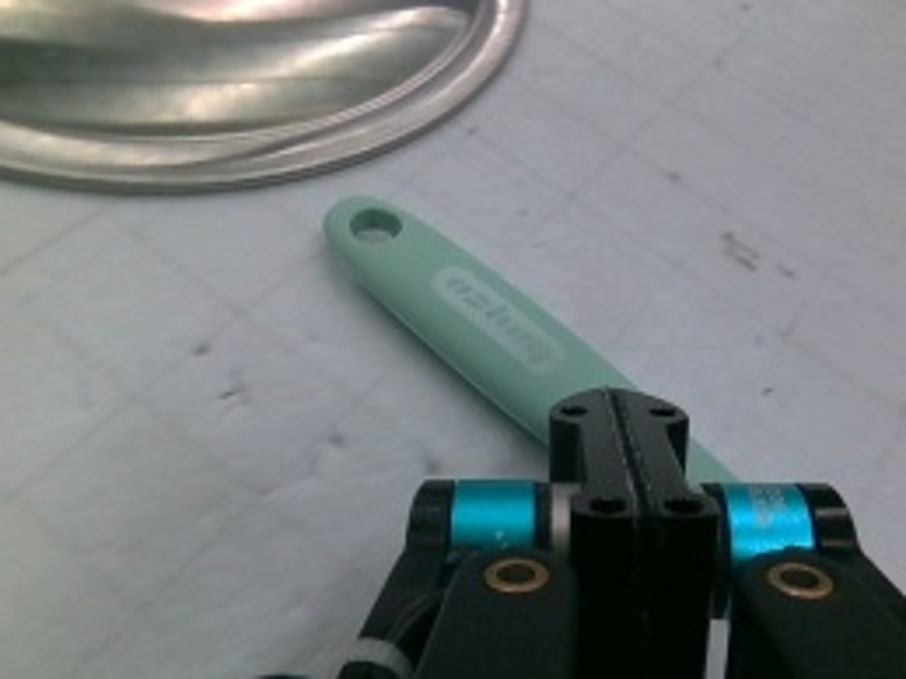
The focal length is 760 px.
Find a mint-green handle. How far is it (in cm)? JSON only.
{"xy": [491, 330], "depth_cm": 11.3}
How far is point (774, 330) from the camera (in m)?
0.137
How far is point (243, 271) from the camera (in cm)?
12.3
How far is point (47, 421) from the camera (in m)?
0.104
